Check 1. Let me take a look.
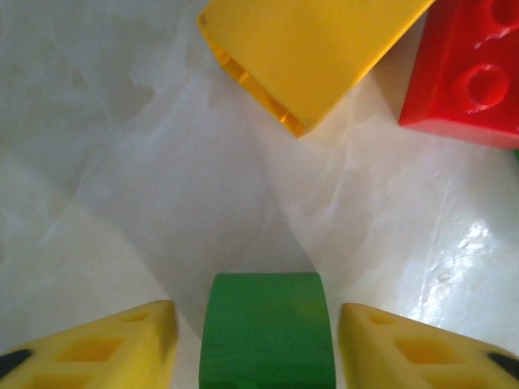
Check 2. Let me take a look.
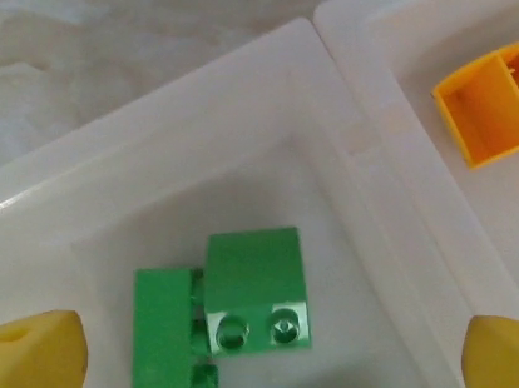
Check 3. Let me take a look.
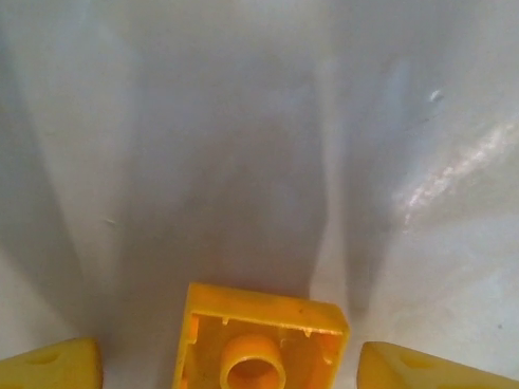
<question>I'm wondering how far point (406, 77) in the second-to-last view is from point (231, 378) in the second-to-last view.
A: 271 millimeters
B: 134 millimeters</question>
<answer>B</answer>
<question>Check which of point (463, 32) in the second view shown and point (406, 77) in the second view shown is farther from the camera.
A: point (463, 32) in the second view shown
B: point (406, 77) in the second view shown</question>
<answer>B</answer>
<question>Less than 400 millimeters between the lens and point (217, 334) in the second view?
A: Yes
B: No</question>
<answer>A</answer>
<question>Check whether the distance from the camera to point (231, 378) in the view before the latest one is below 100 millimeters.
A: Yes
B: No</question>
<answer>B</answer>
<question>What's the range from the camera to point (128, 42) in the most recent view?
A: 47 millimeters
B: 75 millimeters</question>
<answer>B</answer>
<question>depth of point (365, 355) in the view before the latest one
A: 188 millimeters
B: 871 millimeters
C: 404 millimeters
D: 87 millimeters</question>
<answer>A</answer>
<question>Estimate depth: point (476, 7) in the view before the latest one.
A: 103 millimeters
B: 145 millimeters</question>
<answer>B</answer>
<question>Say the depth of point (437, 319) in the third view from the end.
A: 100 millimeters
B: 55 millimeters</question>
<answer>A</answer>
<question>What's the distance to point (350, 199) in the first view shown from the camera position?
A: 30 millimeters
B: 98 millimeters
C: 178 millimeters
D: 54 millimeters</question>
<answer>B</answer>
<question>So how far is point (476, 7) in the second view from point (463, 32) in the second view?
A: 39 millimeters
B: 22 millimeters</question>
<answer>B</answer>
